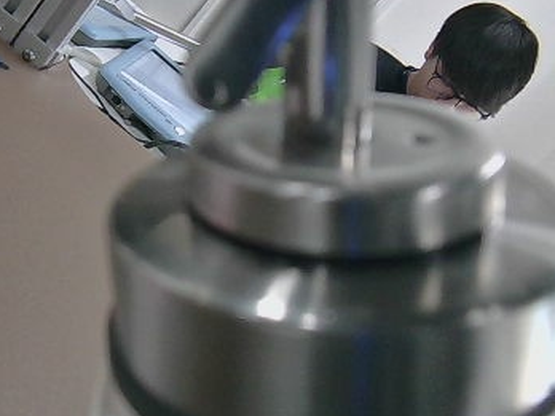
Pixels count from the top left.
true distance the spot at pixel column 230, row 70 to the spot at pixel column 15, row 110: 379 millimetres
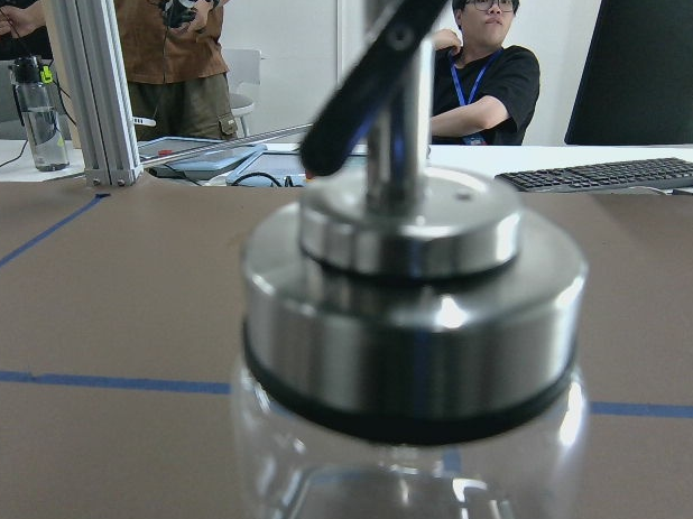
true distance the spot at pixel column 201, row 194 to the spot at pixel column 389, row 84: 530 millimetres
